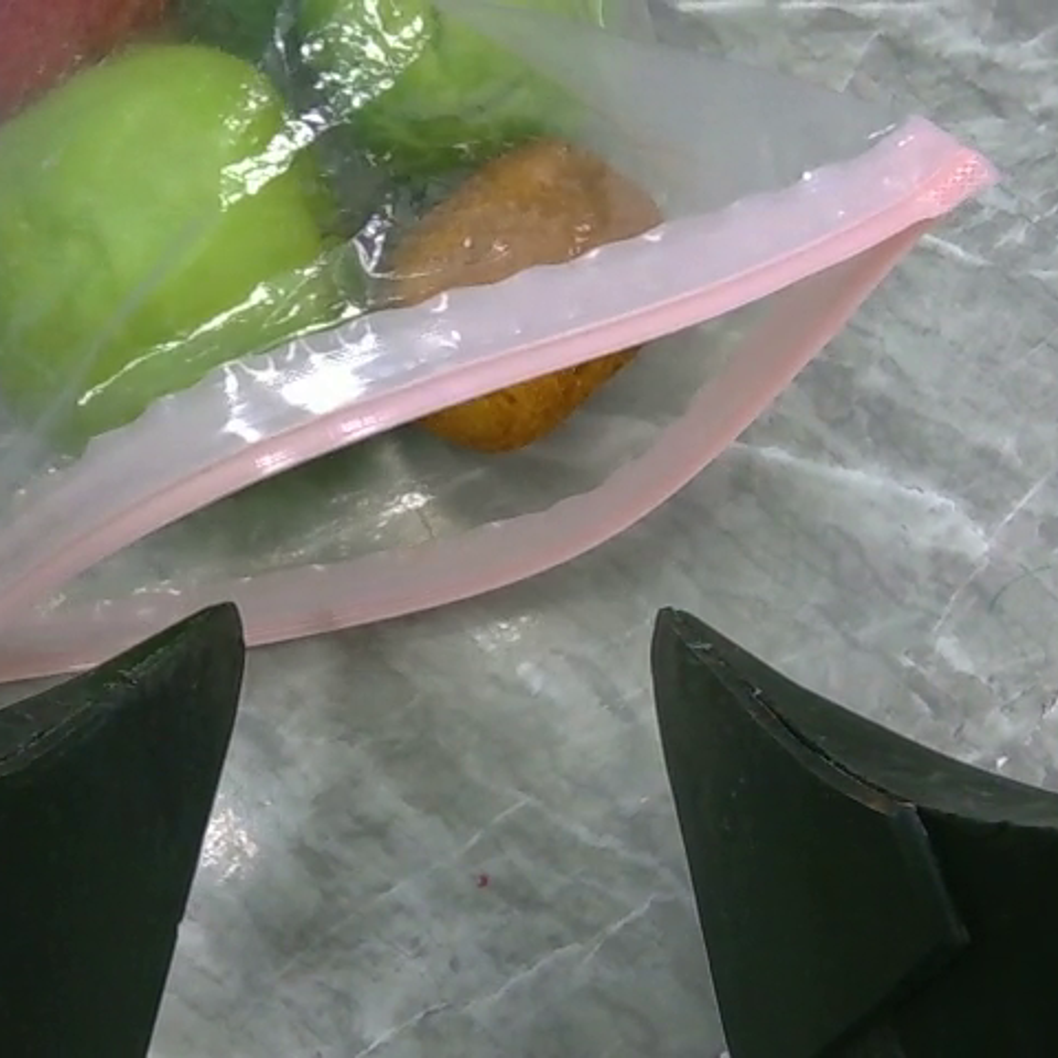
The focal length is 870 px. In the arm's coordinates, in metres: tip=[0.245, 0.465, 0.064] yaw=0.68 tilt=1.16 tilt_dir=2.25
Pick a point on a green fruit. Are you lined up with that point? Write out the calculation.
Green fruit: pixel (128, 223)
Spot straight below the gripper: (451, 666)
Error right in the image: about -0.053 m
Error up in the image: about 0.066 m
Image right, in the arm's axes = (cos(yaw), sin(yaw)) = (cos(0.68), sin(0.68)) = (0.778, 0.629)
Image up, in the arm's axes = (-sin(yaw), cos(yaw)) = (-0.629, 0.778)
Move = error right * image right + error up * image up = -0.053 * (0.778, 0.629) + 0.066 * (-0.629, 0.778) = (-0.083, 0.018) m
Target = tip + move = (0.245, 0.465) + (-0.083, 0.018) = (0.162, 0.483) m
Length of the move = sqrt((-0.083)^2 + 0.018^2) = 0.085 m
Lined up (within 0.02 m)? 0.085 >= 0.02, so no
